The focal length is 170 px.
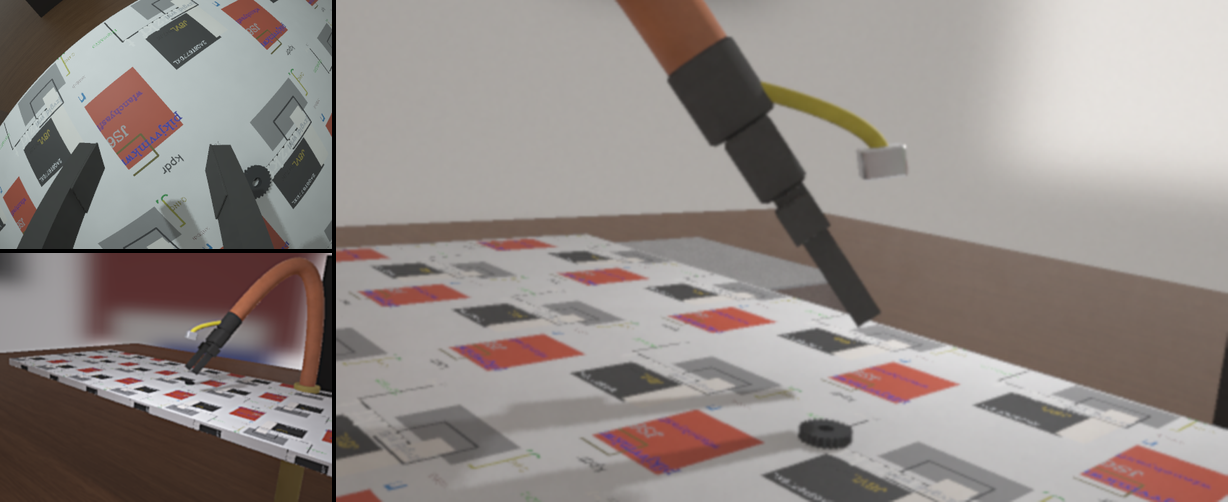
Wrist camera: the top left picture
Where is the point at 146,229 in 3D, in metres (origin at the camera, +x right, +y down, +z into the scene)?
(-0.021, 0.116, 0.160)

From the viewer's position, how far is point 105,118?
0.179 metres

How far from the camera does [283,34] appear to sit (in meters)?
0.187

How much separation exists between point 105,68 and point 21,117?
152 millimetres

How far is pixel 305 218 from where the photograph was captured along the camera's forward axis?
0.149 metres

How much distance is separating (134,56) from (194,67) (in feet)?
0.238

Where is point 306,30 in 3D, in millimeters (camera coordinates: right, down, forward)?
(245, -159, 187)

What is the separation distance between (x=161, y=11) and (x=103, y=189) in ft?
0.784

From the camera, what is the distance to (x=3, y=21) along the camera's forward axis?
1.035m

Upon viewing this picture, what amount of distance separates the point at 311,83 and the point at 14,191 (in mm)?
467

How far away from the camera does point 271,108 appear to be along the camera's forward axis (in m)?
0.172

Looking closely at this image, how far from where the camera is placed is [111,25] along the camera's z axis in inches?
7.81

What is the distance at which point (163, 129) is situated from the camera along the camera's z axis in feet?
0.573

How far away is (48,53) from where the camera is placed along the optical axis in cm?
88.9

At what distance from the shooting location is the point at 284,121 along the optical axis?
169mm

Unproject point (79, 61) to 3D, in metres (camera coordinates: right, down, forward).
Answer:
(-0.114, -0.081, 0.192)
